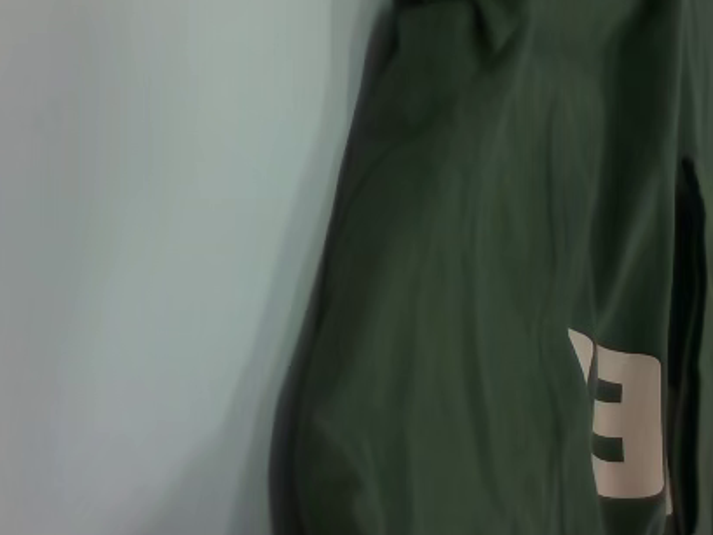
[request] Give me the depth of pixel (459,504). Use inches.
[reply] I'd say 10.2in.
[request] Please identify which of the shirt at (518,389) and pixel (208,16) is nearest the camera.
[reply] I'd say pixel (208,16).
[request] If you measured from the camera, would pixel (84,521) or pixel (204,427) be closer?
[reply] Pretty sure it's pixel (84,521).
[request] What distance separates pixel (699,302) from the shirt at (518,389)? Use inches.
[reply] Straight line: 6.5in.
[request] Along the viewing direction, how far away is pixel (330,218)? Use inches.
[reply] That's 9.1in.
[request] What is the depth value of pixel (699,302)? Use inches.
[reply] Somewhere near 17.1in.
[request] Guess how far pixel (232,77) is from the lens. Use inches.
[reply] Roughly 7.9in.
